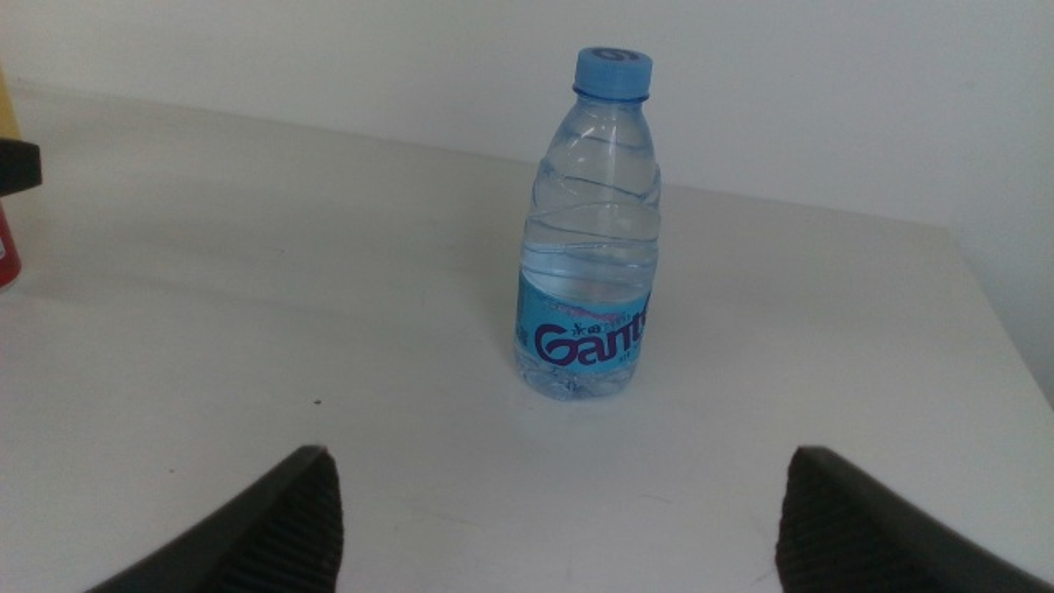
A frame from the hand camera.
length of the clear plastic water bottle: 16.0cm
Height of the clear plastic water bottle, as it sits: 16.3cm
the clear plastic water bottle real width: 5.9cm
